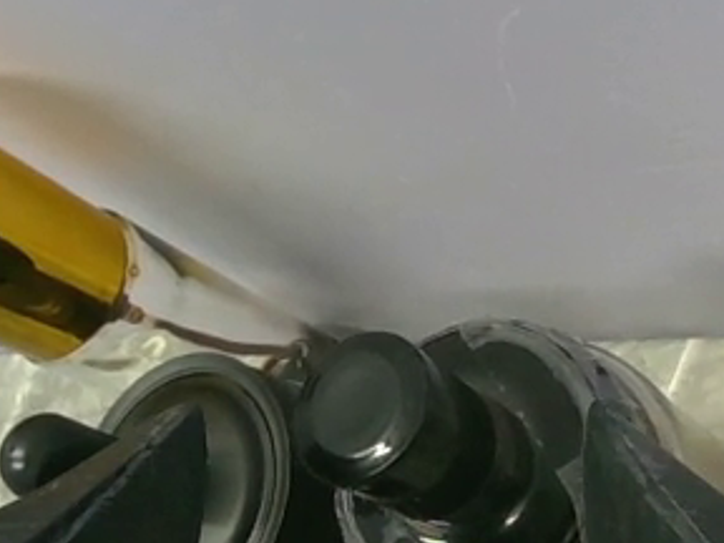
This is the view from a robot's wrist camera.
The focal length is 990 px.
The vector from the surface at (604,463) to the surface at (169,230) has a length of 17.6 cm.
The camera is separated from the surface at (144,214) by 27.2 cm.
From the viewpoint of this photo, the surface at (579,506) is 15.8 cm away.
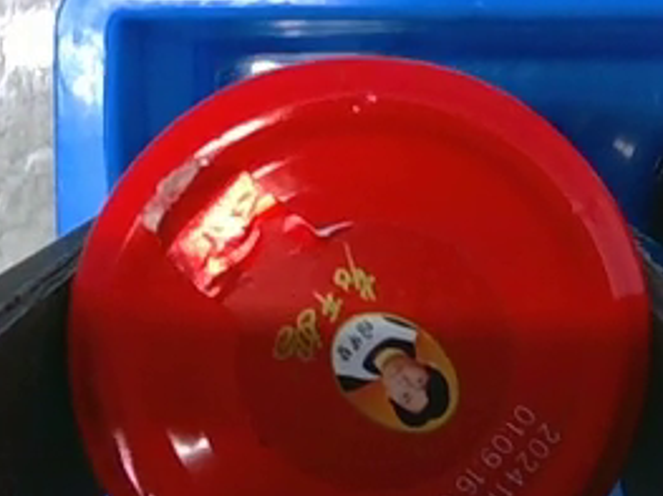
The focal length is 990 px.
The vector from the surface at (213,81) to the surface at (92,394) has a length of 12.3 cm.
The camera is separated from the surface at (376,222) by 10.7 cm.
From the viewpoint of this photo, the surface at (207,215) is 10.9 cm away.
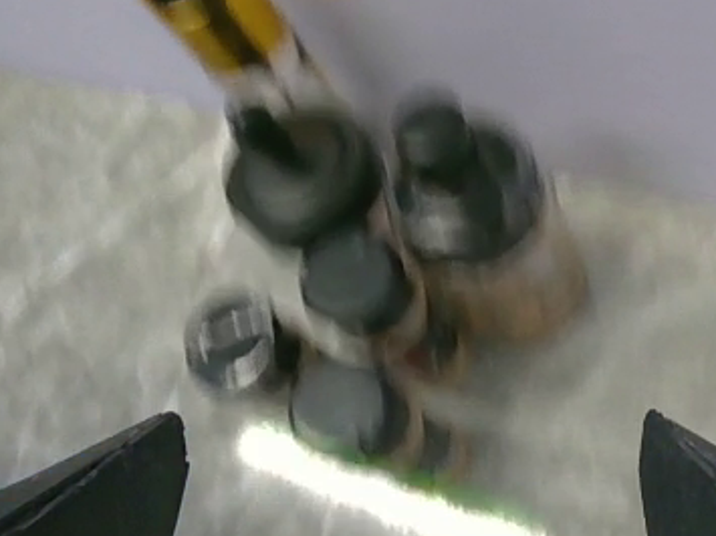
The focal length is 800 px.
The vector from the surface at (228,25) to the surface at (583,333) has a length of 20.2 cm.
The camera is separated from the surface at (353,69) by 39.1 cm.
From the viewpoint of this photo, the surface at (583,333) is 36.1 cm away.
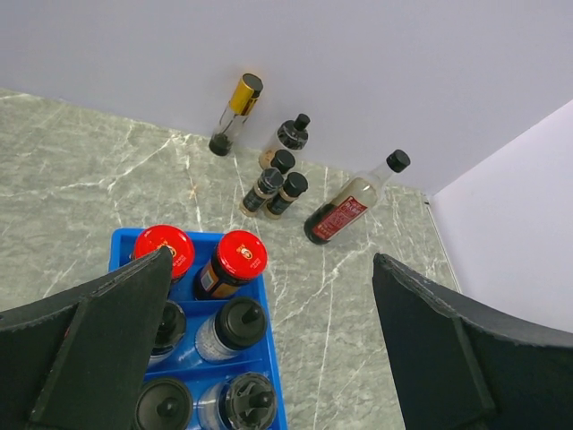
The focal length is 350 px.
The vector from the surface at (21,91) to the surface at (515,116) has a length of 96.8 cm.
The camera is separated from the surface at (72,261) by 47.2 cm.
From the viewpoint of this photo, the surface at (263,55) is 56.9 cm away.
